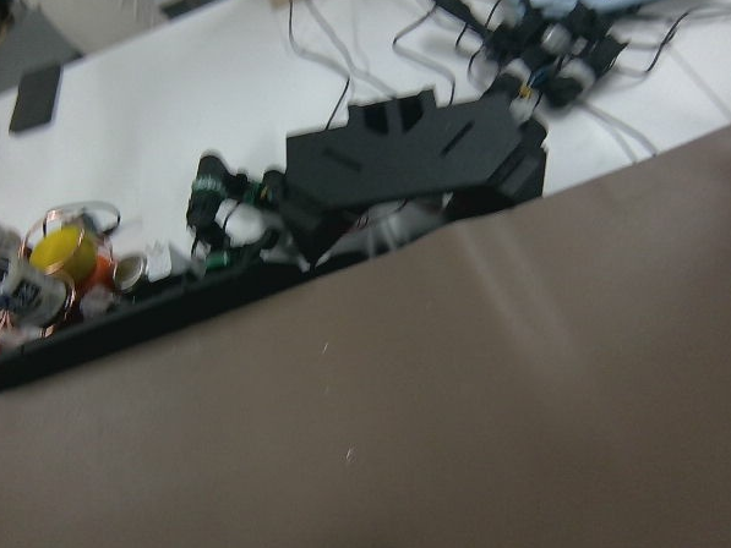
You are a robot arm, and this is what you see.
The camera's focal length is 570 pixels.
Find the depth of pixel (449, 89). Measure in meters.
Approx. 0.812 m
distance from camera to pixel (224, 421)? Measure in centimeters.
Approx. 53.5 cm
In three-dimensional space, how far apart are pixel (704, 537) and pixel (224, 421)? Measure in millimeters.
Approx. 399 mm
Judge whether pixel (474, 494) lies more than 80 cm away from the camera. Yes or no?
No
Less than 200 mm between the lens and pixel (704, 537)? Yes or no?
No
